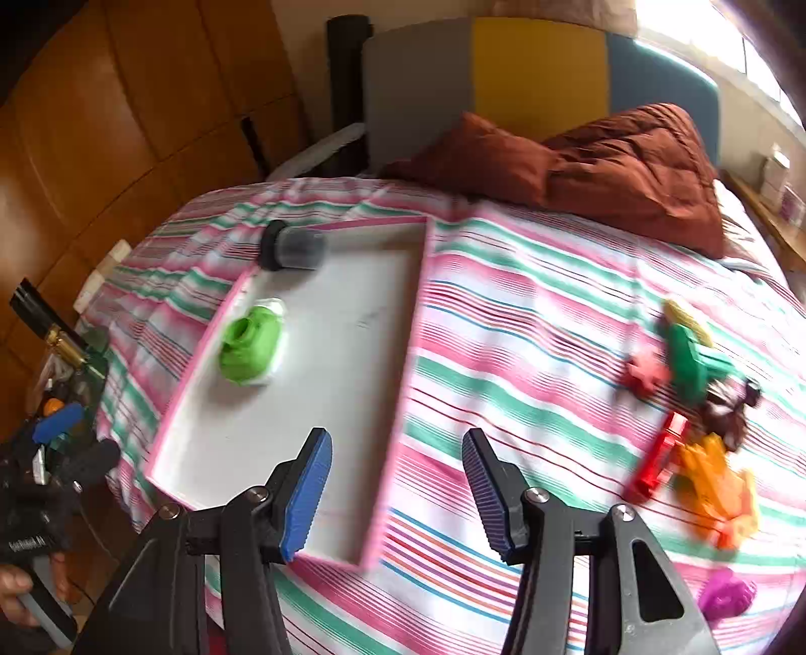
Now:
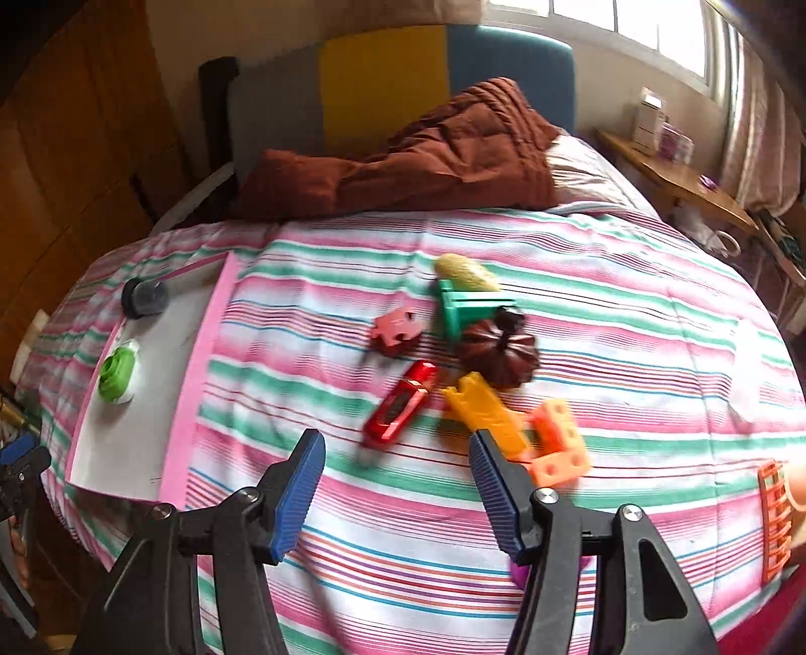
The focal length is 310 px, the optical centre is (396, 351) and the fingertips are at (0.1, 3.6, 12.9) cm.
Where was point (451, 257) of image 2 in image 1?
[676, 299]
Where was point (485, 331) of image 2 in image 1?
[722, 393]
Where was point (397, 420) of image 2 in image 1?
[661, 476]
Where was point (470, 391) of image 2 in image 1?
[713, 453]
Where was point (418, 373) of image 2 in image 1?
[676, 427]
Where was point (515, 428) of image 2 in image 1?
[735, 493]
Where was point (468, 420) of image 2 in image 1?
[702, 480]
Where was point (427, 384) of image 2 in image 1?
[679, 439]
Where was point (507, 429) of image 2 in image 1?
[731, 493]
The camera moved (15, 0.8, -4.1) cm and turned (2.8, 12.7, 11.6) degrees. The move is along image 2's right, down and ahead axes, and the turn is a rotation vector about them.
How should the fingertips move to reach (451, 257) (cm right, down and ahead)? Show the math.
In image 1: (676, 299)
Lens distortion: too large to triangulate
Depth ~ 29.4 cm
Right of the camera ~ 5.4 cm
Down from the camera ~ -9.3 cm
From the fingertips = (right, down, depth) - fingertips = (5.4, -9.3, 29.4) - (0.1, 3.6, 12.9) = (5.3, -12.9, 16.5) cm
Would the fingertips close on that exact spot? no
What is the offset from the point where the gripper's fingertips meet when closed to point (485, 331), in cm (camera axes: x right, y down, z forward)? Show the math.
In image 1: (722, 393)
Lens distortion: too large to triangulate
Depth ~ 22.4 cm
Right of the camera ~ 6.7 cm
Down from the camera ~ -1.5 cm
From the fingertips = (right, down, depth) - fingertips = (6.7, -1.5, 22.4) - (0.1, 3.6, 12.9) = (6.6, -5.1, 9.5) cm
Would the fingertips close on that exact spot? no
